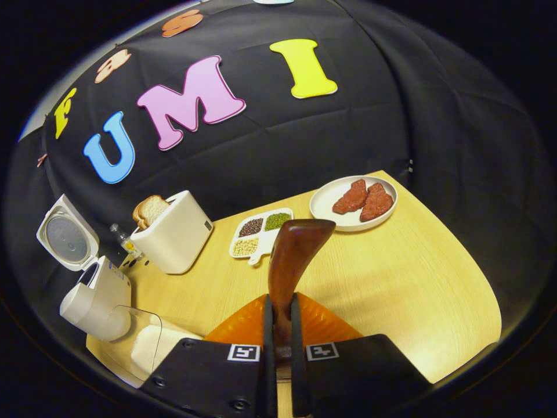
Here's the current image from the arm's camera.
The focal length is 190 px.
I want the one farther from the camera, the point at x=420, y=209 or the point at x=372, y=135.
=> The point at x=372, y=135.
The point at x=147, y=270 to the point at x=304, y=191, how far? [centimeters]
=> 64.9 centimeters.
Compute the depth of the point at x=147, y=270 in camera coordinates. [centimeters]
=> 48.6 centimeters.
